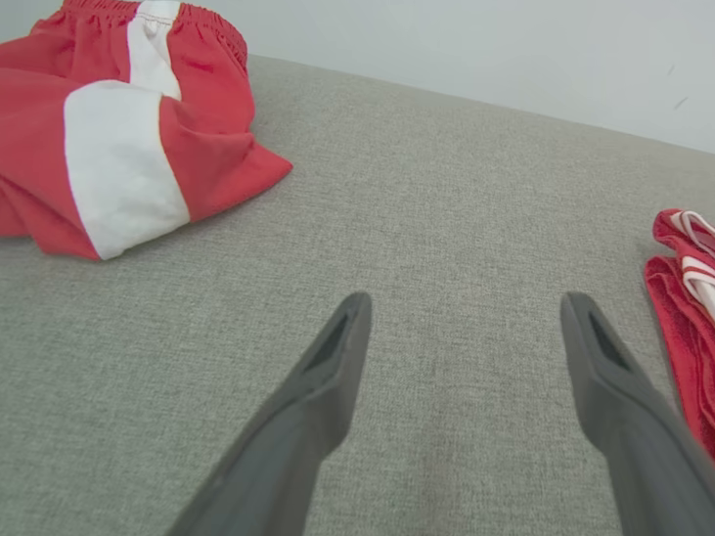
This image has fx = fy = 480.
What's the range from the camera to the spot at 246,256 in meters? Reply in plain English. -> Measured from the camera, the spot at 246,256 is 0.226 meters away.
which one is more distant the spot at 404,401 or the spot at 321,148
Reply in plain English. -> When the spot at 404,401 and the spot at 321,148 are compared by camera distance, the farther is the spot at 321,148.
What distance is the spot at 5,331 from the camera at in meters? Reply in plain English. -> The distance from the camera to the spot at 5,331 comes out to 0.199 meters.
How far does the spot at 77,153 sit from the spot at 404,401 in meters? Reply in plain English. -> Measured point to point, the spot at 404,401 and the spot at 77,153 are 0.159 meters apart.
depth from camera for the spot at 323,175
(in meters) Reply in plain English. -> From where the picture was taken, the spot at 323,175 is about 0.275 meters away.
